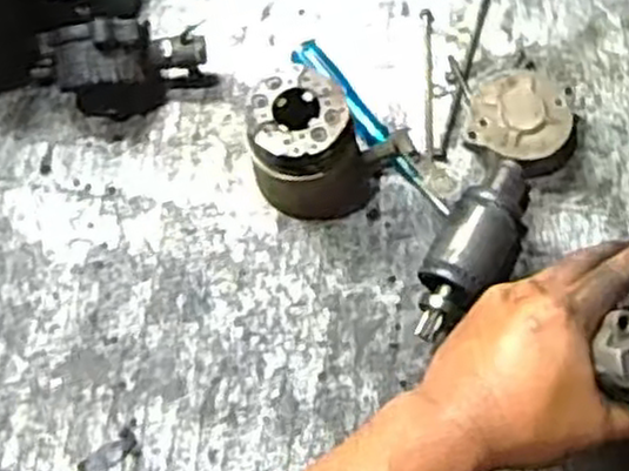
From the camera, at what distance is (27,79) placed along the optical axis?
75.7cm

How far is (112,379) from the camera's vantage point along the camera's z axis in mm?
676

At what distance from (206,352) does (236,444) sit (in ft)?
0.23

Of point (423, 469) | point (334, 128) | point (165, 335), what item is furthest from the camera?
point (165, 335)

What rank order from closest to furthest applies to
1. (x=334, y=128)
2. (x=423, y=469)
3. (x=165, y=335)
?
(x=423, y=469)
(x=334, y=128)
(x=165, y=335)

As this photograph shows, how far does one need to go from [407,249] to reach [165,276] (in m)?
0.19

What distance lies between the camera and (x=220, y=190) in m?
0.72

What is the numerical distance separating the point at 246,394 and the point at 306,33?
30.6cm

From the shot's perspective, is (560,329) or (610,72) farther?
(610,72)

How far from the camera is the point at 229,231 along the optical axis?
71.0cm

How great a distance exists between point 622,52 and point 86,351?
49.6 cm

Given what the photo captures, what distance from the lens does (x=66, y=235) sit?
0.72 meters

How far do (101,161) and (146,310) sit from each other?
13.2cm

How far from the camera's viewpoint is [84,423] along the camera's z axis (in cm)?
66.6

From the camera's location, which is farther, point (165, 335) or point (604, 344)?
point (165, 335)

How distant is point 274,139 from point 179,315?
16.4 centimetres

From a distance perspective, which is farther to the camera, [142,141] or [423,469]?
[142,141]

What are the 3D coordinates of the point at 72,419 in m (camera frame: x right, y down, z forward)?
(-0.171, 0.130, 0.668)

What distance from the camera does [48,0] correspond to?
722mm

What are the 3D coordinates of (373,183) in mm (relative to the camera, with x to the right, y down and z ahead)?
(47, -41, 717)

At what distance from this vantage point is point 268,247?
27.71 inches

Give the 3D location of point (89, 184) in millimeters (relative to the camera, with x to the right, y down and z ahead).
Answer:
(-179, -41, 732)

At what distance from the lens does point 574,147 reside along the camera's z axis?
0.71m
